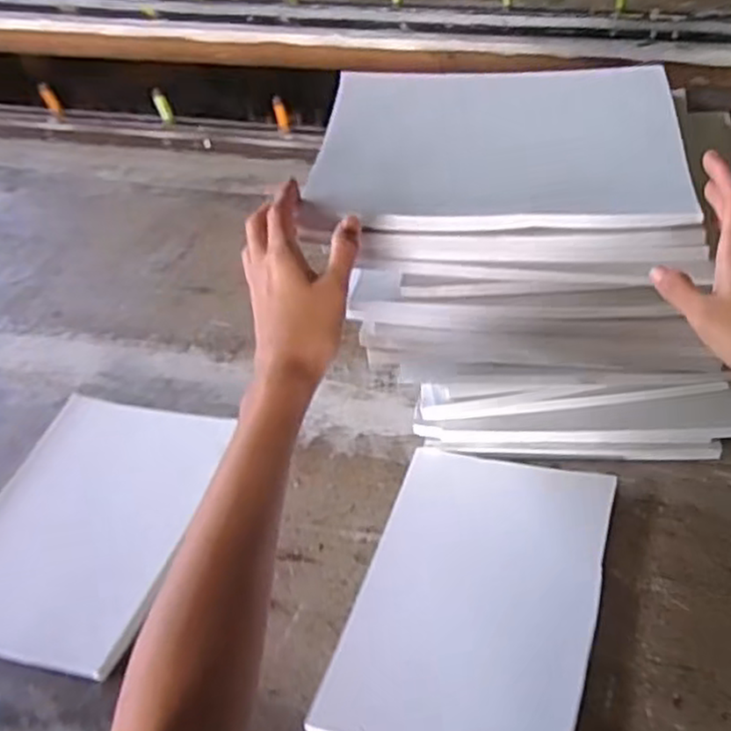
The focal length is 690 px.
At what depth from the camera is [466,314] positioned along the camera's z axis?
0.52 metres

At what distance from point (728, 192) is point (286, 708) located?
47.9 cm

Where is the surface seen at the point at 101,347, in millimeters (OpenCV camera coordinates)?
(-293, -9, 887)

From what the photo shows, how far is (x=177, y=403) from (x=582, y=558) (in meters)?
0.47

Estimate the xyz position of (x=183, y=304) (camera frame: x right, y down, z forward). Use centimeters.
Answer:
(-20.6, -6.2, 90.4)

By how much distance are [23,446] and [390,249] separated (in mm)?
498

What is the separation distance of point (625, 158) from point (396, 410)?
319mm

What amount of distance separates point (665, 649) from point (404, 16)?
1.16 meters

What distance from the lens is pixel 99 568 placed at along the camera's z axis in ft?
2.25

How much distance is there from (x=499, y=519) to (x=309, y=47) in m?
1.08

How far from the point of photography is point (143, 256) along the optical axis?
3.233 ft

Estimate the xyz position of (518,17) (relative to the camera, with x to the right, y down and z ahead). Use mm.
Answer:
(267, -565, 1246)

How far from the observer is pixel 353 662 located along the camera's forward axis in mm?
532

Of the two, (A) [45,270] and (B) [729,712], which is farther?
(A) [45,270]

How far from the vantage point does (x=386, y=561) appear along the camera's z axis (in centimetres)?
58.7

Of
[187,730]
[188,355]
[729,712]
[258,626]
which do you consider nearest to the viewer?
[187,730]

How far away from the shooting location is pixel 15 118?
4.135 ft

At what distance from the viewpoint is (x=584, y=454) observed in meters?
0.62

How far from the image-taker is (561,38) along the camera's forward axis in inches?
48.15

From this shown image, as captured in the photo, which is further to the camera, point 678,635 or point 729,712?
point 678,635

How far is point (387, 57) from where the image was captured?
1363mm

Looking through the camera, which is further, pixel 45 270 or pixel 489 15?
pixel 489 15

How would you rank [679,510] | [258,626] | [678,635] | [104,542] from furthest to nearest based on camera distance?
[104,542] → [679,510] → [678,635] → [258,626]
